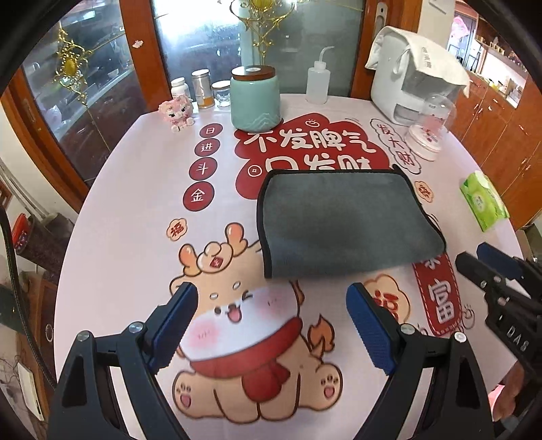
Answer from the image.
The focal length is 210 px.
Point x=233, y=88 is how far from the camera?
0.342 m
Checking: how far is the round table at pixel x=135, y=210 from the towel at pixel x=346, y=220?
0.359 m
Distance from camera to the round table at pixel x=135, y=210: does it exceed 0.2 m?
Yes
camera to the towel at pixel x=346, y=220 distance pls
0.293 m
